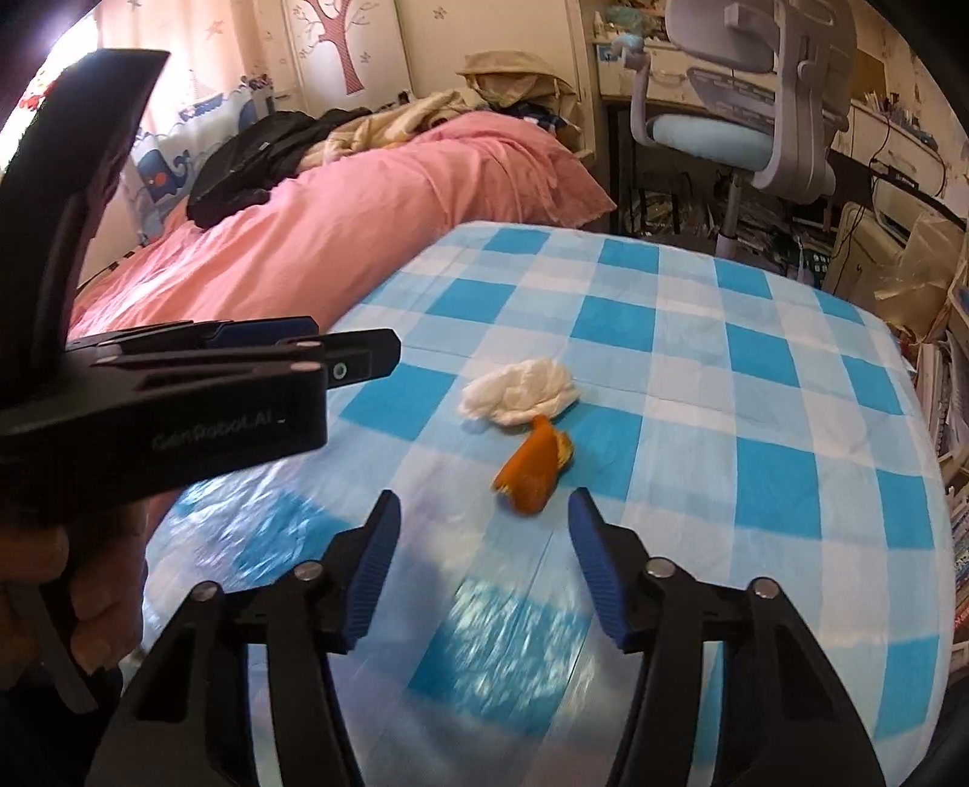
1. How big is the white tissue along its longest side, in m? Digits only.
0.062
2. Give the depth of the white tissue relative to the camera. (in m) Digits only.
0.194
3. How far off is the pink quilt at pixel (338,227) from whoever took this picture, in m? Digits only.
0.339
